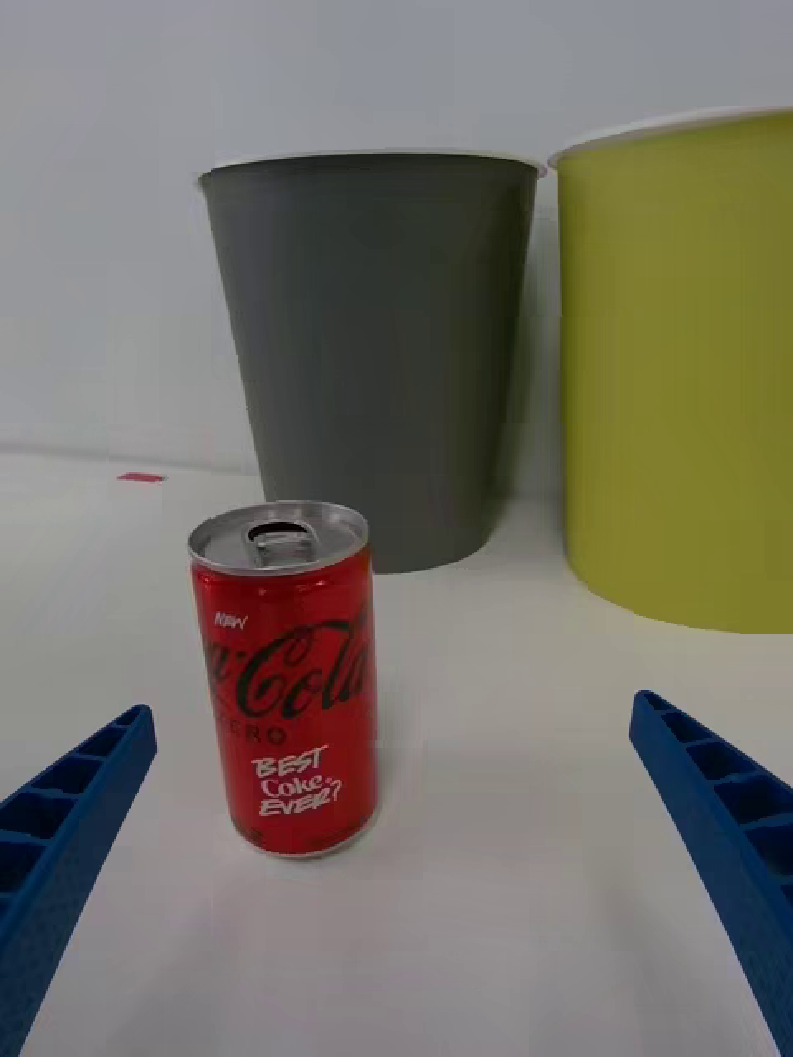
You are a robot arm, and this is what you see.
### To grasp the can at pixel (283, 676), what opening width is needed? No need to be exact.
48 millimetres

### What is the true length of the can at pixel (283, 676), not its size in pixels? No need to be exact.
109 millimetres

